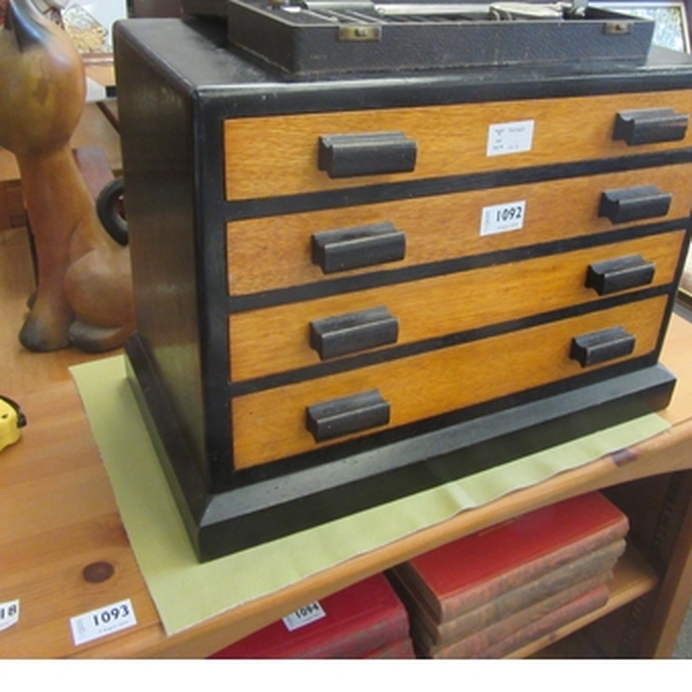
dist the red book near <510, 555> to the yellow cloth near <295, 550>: 25.3 cm
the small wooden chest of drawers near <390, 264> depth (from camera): 75.0 cm
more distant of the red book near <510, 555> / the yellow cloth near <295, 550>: the red book
